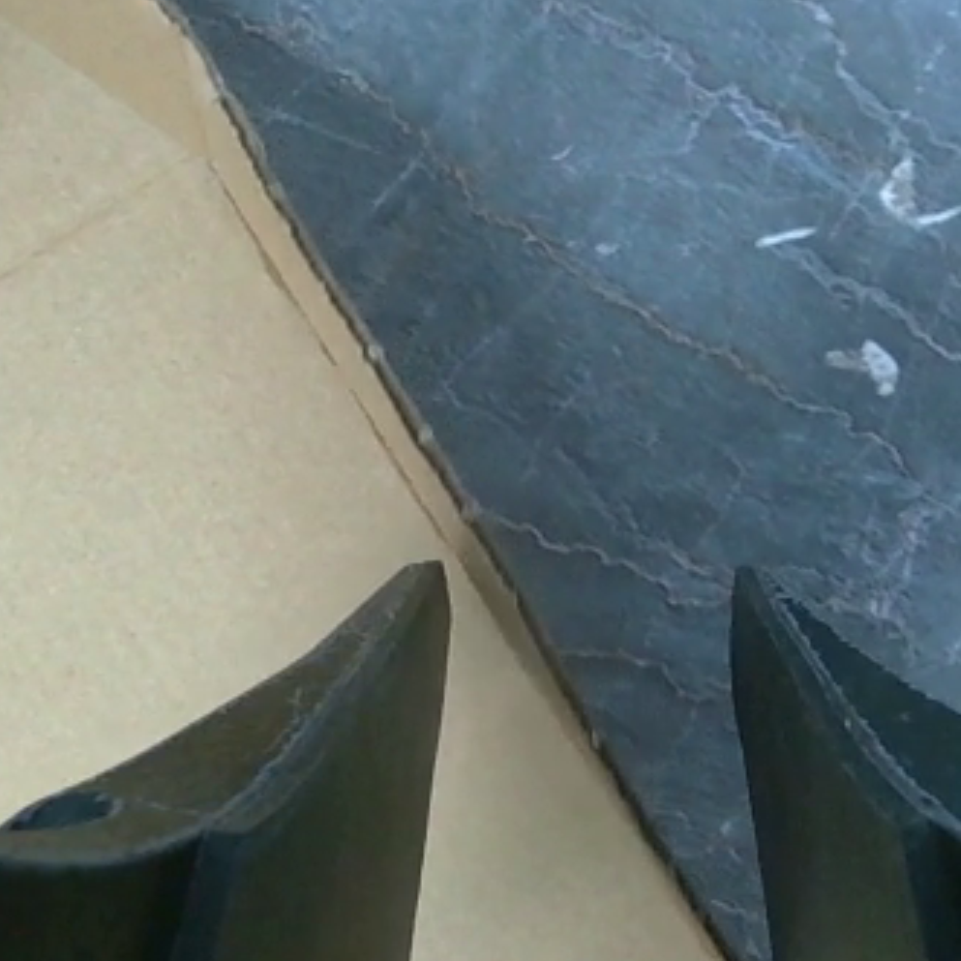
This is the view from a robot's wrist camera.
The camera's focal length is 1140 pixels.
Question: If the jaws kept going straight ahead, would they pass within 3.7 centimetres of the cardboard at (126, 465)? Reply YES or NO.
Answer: NO

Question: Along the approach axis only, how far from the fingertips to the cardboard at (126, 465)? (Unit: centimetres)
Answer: approx. 2.3 centimetres

